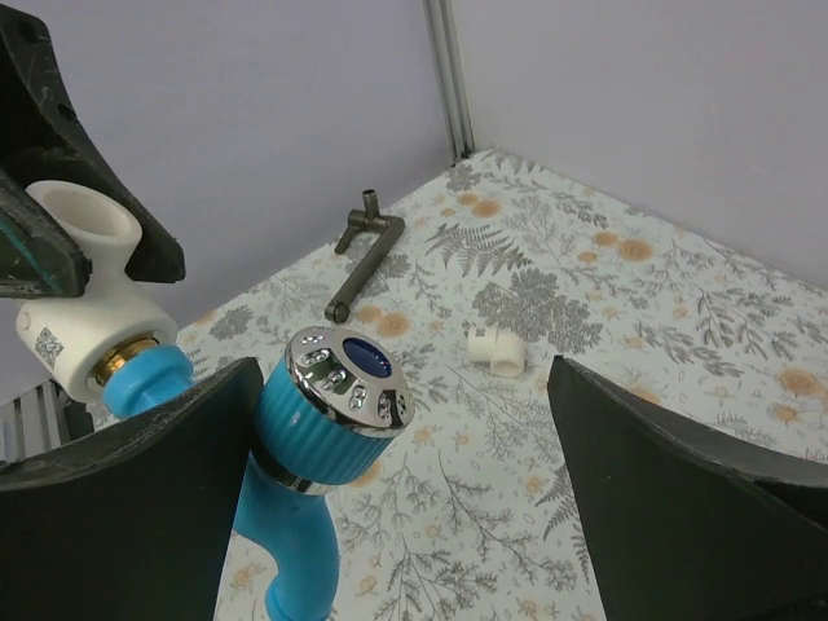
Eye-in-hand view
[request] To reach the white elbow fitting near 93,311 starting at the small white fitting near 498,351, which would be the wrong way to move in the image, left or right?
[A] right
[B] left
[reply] [A]
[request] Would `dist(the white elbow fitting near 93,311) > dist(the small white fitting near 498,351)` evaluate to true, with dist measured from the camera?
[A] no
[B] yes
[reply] [A]
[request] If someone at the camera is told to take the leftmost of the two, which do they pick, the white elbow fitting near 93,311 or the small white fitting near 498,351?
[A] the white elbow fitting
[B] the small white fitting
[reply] [A]
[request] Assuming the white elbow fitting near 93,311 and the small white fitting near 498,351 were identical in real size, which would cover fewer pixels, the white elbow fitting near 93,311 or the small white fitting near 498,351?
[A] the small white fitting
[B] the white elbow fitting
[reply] [A]
